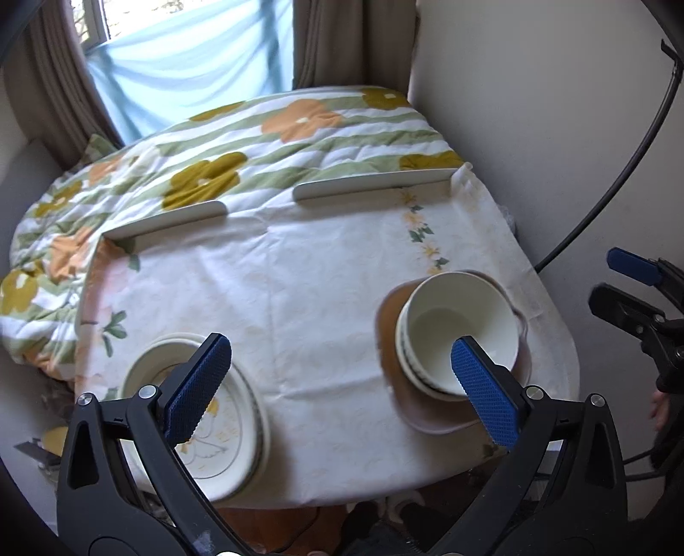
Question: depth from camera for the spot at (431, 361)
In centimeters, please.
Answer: 21.3 centimeters

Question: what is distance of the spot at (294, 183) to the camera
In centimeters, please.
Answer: 66.9 centimeters

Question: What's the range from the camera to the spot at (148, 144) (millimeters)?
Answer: 788 millimeters

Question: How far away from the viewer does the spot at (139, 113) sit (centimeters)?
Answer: 97.2 centimeters

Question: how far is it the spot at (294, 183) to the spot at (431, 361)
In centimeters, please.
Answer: 58.3 centimeters

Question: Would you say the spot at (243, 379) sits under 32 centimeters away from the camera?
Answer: Yes

